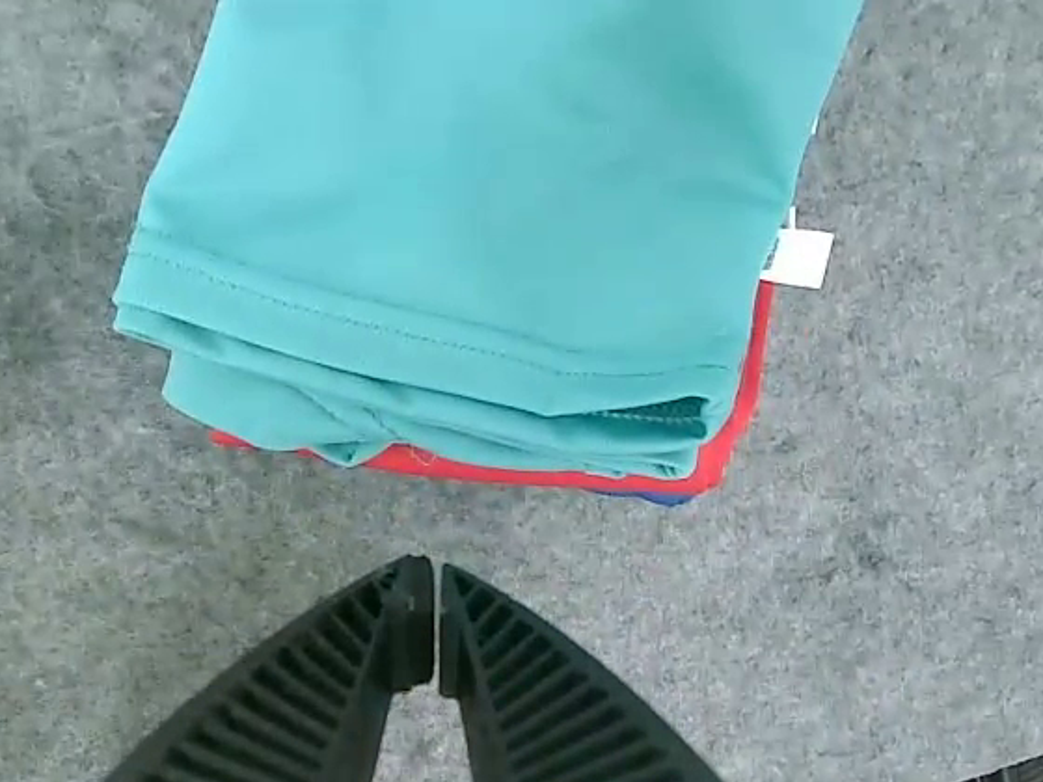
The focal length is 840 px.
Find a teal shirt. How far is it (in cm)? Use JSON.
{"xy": [477, 242], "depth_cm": 19.3}
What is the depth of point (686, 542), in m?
0.294
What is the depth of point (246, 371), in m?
0.201
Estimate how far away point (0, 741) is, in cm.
26.3
